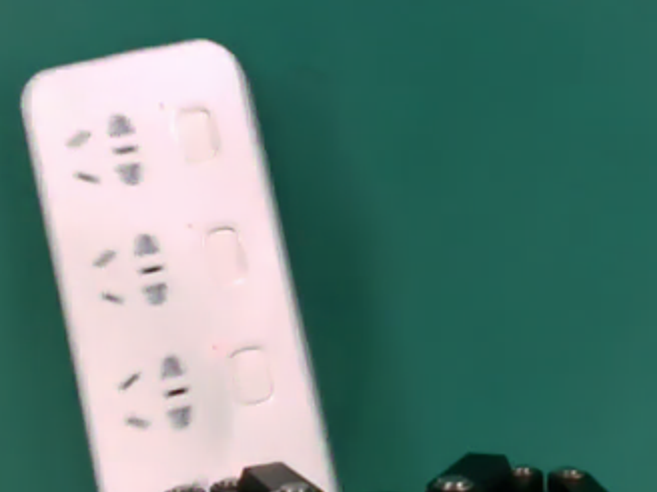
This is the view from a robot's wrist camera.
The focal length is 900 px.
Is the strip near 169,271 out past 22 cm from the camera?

yes

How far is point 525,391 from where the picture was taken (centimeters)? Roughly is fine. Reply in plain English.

Looking through the camera, point 525,391 is about 33 cm away.

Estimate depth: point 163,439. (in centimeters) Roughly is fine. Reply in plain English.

Point 163,439 sits 31 cm from the camera.

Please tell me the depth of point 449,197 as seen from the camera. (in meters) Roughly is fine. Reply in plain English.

The z-distance from the camera to point 449,197 is 0.34 m.

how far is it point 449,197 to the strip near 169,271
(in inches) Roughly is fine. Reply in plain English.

The actual distance between point 449,197 and the strip near 169,271 is close to 4 in.

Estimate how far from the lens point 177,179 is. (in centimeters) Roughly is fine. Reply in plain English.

Relative to the camera, point 177,179 sits at a depth of 31 cm.

